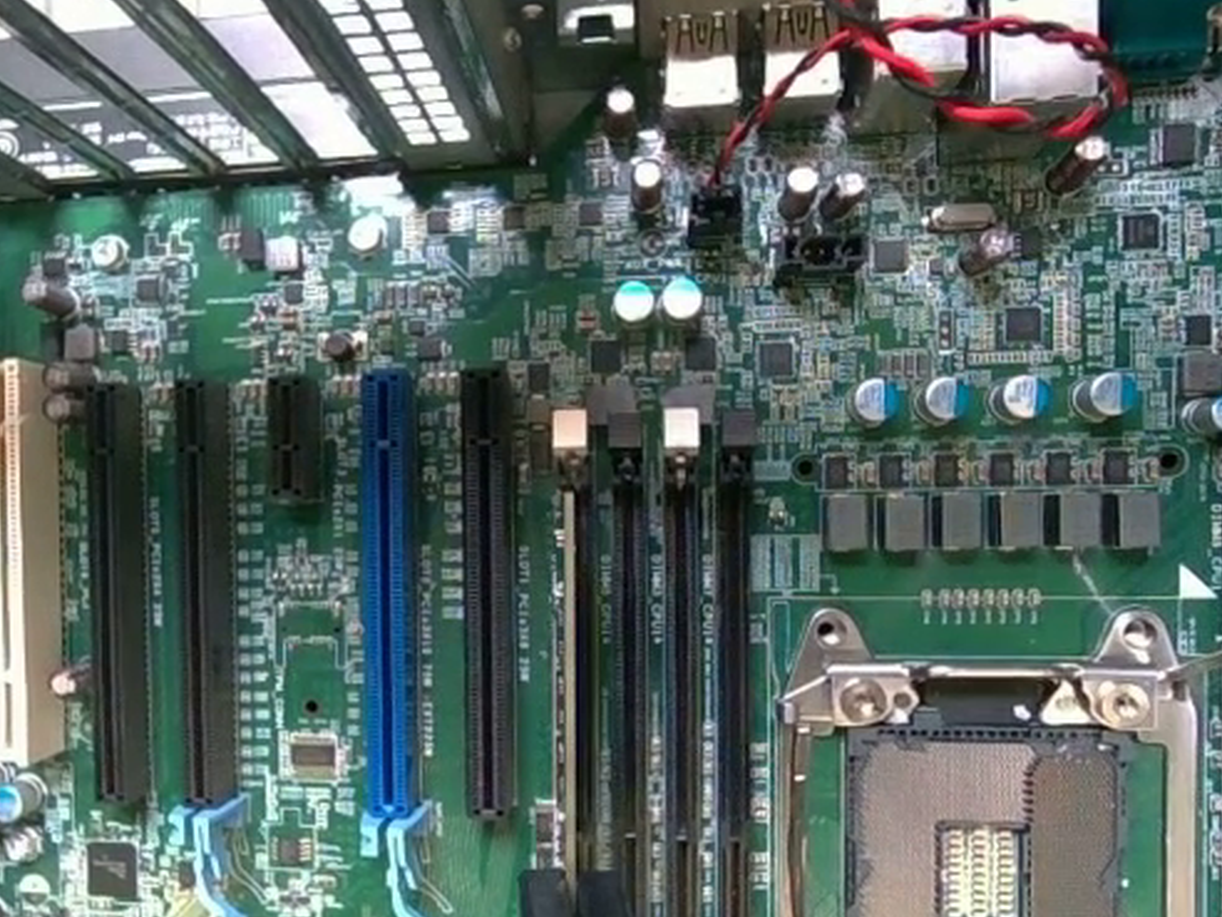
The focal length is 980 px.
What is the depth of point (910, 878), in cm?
19.2
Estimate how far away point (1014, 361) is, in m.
0.19
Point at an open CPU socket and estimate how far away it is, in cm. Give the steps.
Pixel: (982, 858)
Opposite edges: (844, 851), (1194, 853)
Size in the image = √((1194 − 844)² + (853 − 851)²) = 350 px
Real size ≈ 6.5 cm
Depth = focal length × real size ÷ size in the image = 980 × 6.5 ÷ 350 = 18.2 cm
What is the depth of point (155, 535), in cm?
21.6
